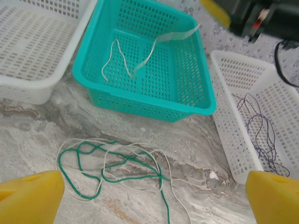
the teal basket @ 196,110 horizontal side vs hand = Right
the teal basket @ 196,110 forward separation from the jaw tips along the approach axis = 9.0 in
